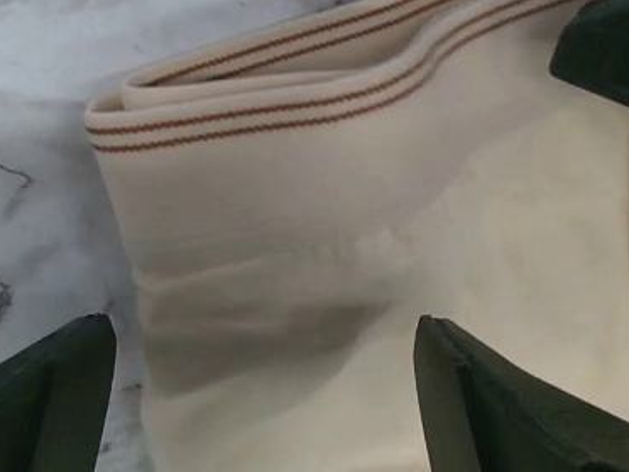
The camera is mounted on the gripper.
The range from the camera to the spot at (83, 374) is 12 cm.
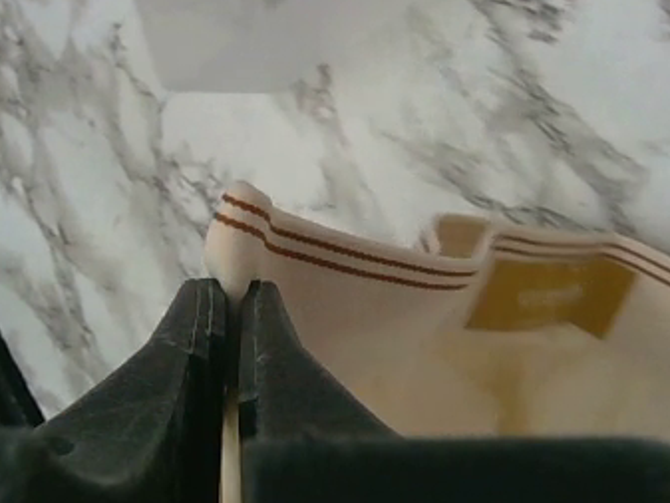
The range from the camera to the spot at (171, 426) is 8 cm.
